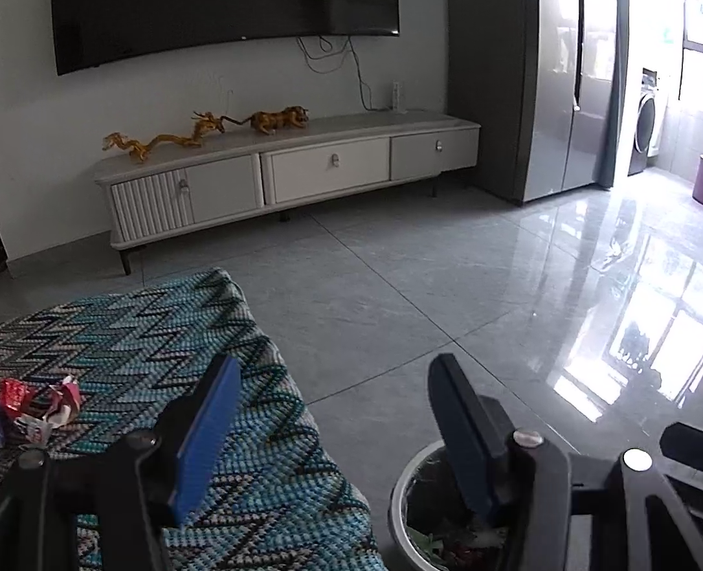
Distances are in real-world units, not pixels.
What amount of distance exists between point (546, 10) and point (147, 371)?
200.0cm

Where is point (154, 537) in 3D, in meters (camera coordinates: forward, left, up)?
(0.053, 0.033, -0.045)

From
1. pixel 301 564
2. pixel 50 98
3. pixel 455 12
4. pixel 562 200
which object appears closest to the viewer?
pixel 301 564

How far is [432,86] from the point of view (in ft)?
6.550

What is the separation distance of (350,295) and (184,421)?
1.224 m

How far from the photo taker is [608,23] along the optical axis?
1.583 m

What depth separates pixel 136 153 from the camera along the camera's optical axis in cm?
130.8

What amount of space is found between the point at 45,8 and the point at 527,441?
182.6 cm

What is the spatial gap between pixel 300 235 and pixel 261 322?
1.816 ft

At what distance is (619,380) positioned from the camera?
3.108ft

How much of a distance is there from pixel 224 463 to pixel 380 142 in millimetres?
1606

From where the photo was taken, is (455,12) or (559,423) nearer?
(559,423)

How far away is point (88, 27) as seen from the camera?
39.92 inches

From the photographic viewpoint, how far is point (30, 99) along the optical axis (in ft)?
3.484

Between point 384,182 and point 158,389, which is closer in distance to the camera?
point 158,389

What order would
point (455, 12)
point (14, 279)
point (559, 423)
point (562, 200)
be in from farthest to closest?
point (562, 200)
point (455, 12)
point (14, 279)
point (559, 423)

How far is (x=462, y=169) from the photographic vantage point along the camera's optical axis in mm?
2172

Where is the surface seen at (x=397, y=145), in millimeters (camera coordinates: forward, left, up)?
(1728, -215, 635)

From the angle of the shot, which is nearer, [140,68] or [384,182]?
[140,68]

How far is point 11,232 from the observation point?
1282mm

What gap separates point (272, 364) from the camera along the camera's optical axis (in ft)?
1.277

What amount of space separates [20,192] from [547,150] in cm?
252.4

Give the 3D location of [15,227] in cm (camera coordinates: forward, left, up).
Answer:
(128.2, 148.1, 22.4)
